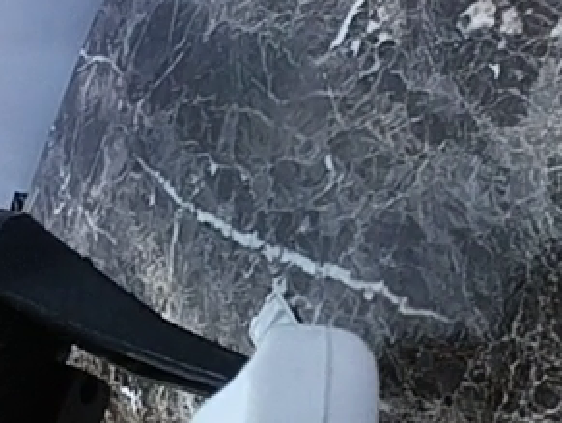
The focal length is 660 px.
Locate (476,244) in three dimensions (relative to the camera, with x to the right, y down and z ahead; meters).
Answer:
(0.058, 0.011, 0.191)

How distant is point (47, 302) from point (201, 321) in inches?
7.03

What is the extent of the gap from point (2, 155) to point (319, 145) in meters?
0.531

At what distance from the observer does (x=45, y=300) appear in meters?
0.136

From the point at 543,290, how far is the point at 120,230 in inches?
12.09

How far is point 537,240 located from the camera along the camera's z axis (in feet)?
0.567

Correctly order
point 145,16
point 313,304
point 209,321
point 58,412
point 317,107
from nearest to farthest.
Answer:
1. point 58,412
2. point 313,304
3. point 317,107
4. point 209,321
5. point 145,16

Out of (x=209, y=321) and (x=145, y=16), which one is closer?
(x=209, y=321)

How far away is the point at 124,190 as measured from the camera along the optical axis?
43.5 cm

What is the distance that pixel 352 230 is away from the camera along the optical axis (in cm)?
23.8

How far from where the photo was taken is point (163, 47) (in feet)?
1.430

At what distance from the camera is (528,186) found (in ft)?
0.588

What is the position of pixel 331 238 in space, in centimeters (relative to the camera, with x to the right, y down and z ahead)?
(1.9, 1.0, 24.7)

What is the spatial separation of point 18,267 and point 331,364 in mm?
93

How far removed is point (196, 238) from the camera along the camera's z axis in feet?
1.097

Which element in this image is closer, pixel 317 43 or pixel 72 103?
pixel 317 43

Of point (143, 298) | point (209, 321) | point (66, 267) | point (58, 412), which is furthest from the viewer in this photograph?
point (143, 298)

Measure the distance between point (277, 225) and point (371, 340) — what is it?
3.07 inches

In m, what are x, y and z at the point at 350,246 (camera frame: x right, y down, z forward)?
(0.025, 0.013, 0.237)

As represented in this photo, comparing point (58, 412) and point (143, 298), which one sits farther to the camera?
point (143, 298)

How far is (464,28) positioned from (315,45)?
0.087 meters

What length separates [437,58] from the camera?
0.721ft

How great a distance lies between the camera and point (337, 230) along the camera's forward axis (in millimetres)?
245
